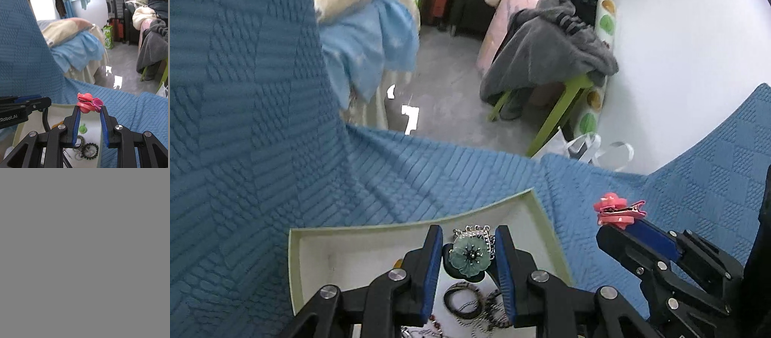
Kindly provide the distance between the pink clip near (88, 103) and the surface at (60, 135). Answer in centimetres. Around 5.6 centimeters, point to point.
What depth would a depth sensor at the camera report for the pink clip near (88, 103), in centimetres? Somewhere near 11.7 centimeters.
Tell me the distance from the camera to the surface at (7, 79). Answer in centimetres. The surface at (7, 79) sits about 24.7 centimeters away.
Depth comparison between the surface at (75, 61) and the surface at (112, 34): which is farther? The surface at (112, 34), I'd say.
Is the camera closer to the surface at (106, 4) than to the surface at (28, 34)? True or false? false
the surface at (60, 135) further from lens than the surface at (58, 16)
True or false? false
How far are the surface at (112, 34) and the surface at (58, 16) from each other, in centimetres? About 160.3 centimeters apart.
What is the true 3D distance from the surface at (75, 61) to the surface at (28, 34), in centimetres? approx 30.9 centimeters
